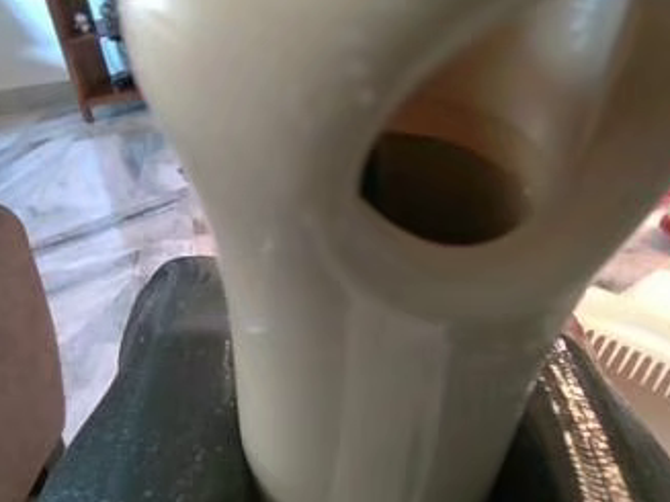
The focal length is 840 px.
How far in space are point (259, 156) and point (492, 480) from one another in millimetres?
31

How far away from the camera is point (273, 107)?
53 millimetres

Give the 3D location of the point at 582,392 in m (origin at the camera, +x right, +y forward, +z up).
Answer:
(0.020, 0.070, -0.012)

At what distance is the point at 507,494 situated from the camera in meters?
0.066

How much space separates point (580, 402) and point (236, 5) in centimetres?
4.2

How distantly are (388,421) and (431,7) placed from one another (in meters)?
0.027

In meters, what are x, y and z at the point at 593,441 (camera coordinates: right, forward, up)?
(0.020, 0.065, -0.015)

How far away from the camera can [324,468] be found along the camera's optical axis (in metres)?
0.060

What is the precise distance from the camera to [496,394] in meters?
0.059

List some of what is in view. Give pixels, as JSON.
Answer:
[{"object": "brush", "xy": [439, 164]}]

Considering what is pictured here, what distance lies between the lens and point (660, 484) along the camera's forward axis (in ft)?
0.209

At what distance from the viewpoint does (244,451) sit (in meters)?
0.066

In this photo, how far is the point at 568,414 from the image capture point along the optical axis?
0.068 m

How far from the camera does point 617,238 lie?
0.205ft
